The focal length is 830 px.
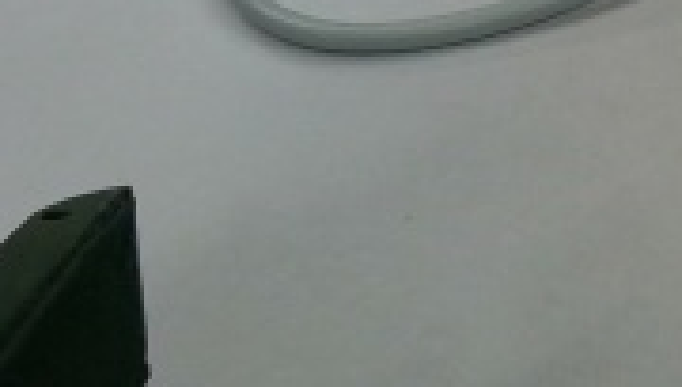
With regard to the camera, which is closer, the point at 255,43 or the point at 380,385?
the point at 380,385

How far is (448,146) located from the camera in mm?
185

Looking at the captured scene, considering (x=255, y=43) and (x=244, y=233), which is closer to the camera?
(x=244, y=233)

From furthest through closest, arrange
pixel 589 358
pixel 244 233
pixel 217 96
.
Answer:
pixel 217 96 > pixel 244 233 > pixel 589 358

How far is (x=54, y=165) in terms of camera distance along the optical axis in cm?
20.0

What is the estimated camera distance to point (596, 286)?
161 millimetres

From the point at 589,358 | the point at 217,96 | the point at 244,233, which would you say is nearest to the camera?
the point at 589,358

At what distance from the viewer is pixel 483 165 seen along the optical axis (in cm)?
18.1

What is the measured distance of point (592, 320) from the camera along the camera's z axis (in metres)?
0.157

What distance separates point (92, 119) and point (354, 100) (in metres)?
0.066

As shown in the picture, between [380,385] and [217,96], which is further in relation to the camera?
[217,96]

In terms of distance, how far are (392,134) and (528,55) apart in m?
0.039

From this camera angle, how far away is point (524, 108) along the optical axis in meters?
0.188

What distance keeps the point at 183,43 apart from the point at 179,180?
0.145ft

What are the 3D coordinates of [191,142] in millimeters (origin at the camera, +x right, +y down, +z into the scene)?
(-35, -12, 197)

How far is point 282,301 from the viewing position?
0.170 m

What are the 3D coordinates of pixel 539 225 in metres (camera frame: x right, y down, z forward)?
(0.042, 0.007, 0.170)

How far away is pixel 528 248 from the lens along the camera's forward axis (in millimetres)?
167

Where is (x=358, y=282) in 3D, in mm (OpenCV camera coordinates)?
(4, 18, 170)

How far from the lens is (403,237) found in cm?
17.4

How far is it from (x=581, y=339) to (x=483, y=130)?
0.054 meters

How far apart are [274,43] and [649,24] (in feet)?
0.305

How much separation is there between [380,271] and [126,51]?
0.097 meters
